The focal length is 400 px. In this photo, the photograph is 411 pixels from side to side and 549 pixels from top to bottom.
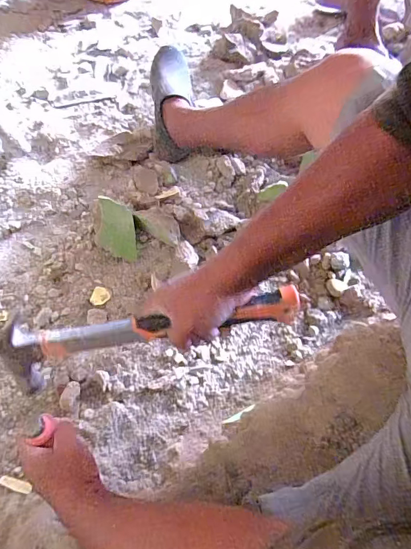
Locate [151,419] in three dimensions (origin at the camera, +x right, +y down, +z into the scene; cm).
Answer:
(-9.1, 22.7, 65.7)

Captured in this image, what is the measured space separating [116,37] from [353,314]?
3.308 feet

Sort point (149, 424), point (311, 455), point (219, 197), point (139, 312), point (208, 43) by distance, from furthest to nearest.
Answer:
point (208, 43) → point (219, 197) → point (139, 312) → point (149, 424) → point (311, 455)

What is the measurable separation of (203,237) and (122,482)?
423 millimetres

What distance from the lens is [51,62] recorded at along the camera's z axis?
1075 mm

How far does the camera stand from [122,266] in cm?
76.1

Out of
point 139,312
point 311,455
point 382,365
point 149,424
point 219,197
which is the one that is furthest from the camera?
point 219,197

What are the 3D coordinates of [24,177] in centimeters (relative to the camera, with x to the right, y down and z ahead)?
(-42.1, -22.4, 86.2)

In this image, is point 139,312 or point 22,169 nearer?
point 139,312

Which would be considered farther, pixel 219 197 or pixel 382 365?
pixel 219 197

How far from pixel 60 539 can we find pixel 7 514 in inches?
4.10

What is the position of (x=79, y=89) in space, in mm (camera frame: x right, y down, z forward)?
(-339, -495, 992)

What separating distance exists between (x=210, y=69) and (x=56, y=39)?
1.704 feet

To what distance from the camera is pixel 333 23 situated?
44.68 inches

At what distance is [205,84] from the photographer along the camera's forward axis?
99.1 cm

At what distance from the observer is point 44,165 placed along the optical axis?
0.89 metres

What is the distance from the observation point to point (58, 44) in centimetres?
111.3

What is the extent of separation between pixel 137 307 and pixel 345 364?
34.7cm

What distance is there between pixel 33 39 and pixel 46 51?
7.7 cm

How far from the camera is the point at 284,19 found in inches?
44.47

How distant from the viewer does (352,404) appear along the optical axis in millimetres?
543

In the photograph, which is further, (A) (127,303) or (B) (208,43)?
(B) (208,43)

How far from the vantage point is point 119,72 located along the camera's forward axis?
102.0cm
